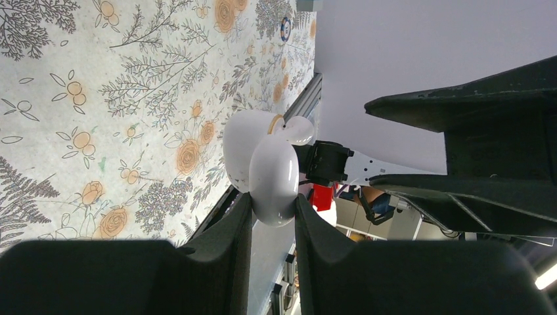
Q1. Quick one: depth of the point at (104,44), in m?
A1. approximately 0.202 meters

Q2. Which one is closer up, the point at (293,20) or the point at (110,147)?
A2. the point at (110,147)

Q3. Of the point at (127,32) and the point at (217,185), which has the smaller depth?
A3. the point at (127,32)

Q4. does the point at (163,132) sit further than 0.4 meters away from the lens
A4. no

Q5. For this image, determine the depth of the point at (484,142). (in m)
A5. approximately 0.167 meters

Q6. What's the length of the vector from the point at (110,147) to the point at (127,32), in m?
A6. approximately 0.091 meters

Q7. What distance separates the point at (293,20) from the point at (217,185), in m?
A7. approximately 0.341 meters

